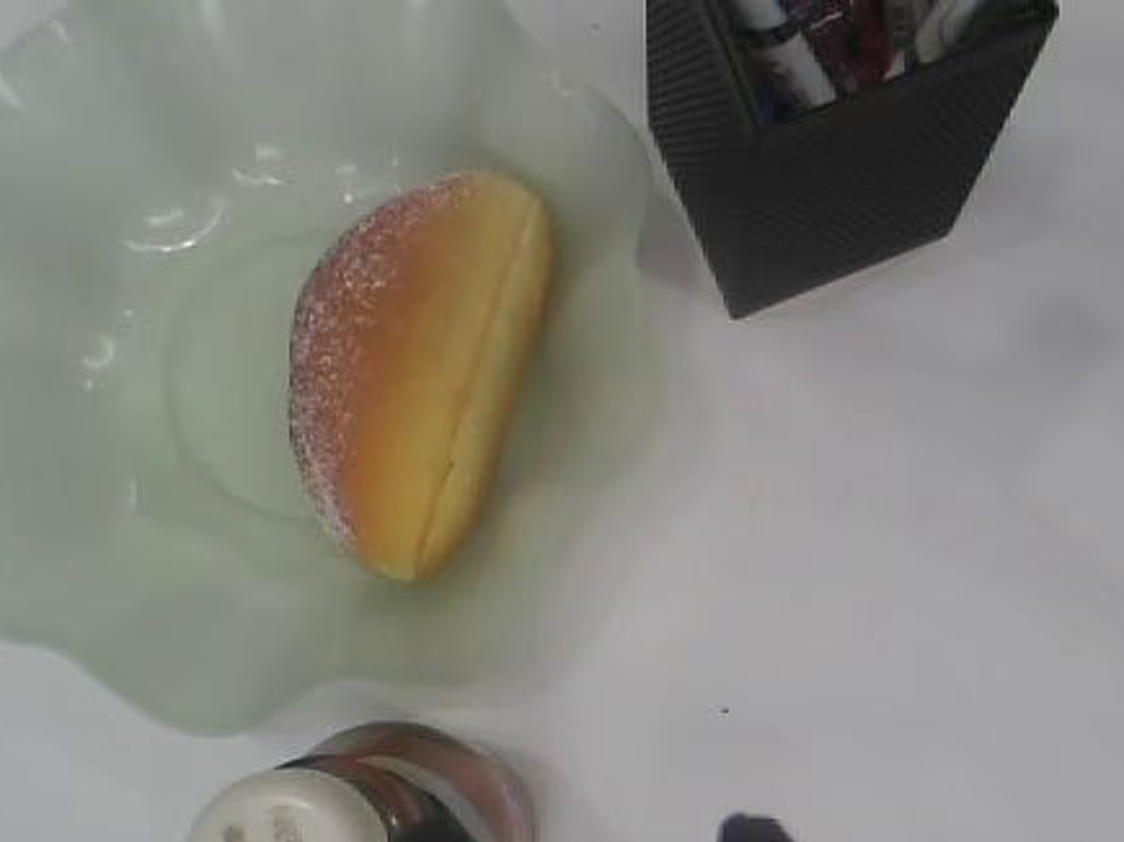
Vertical direction in the photo, the bottle @ (x=290, y=840) to the bread @ (x=417, y=321): up.
versus the bottle @ (x=290, y=840), the bread @ (x=417, y=321) in camera depth: farther
Centring the bottle @ (x=290, y=840) horizontally in the photo means moving it to the right.
